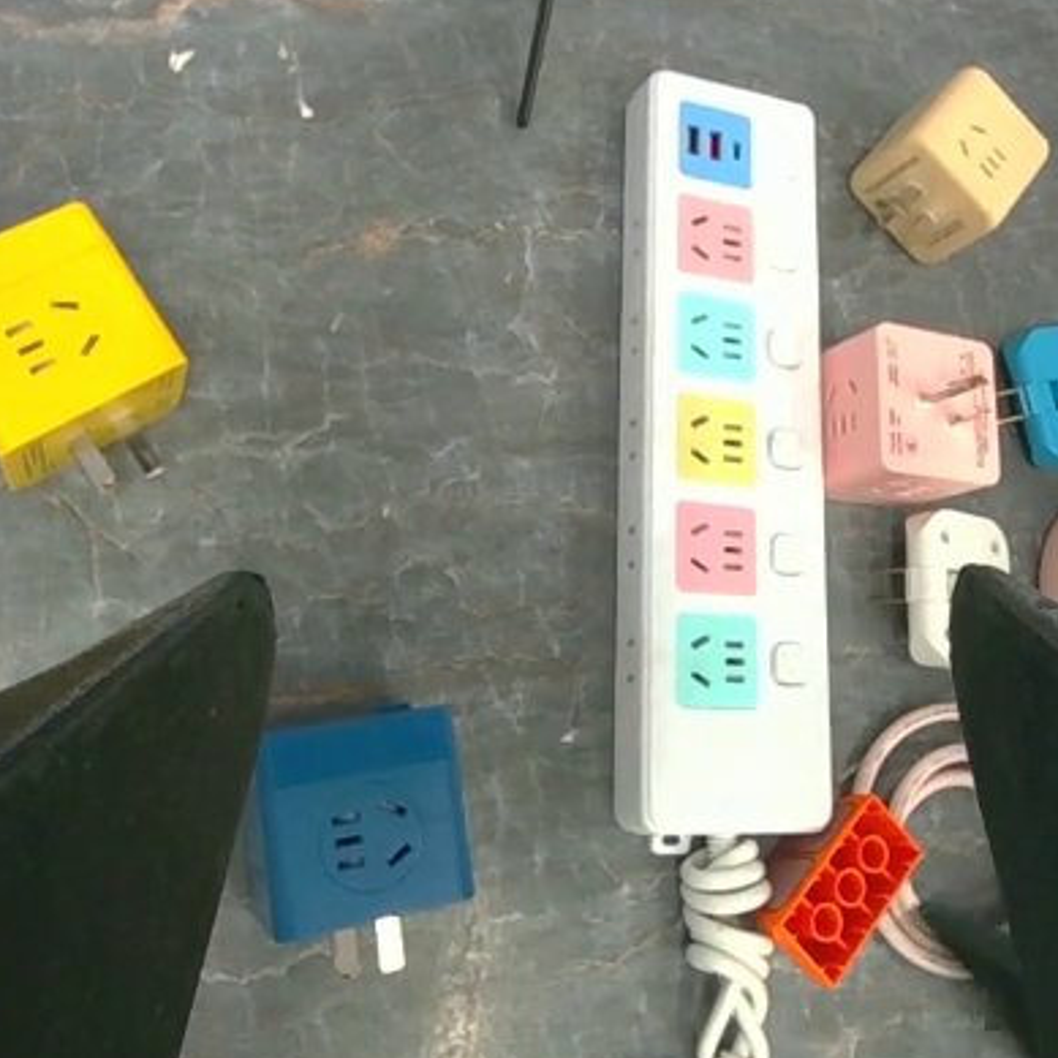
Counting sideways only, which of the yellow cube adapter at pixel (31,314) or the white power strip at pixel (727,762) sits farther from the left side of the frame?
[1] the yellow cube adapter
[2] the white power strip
2
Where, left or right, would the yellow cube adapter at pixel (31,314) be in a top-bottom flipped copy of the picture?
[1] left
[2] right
1
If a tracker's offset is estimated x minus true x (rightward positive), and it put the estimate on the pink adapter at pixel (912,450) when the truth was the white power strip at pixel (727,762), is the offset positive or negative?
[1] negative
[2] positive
2
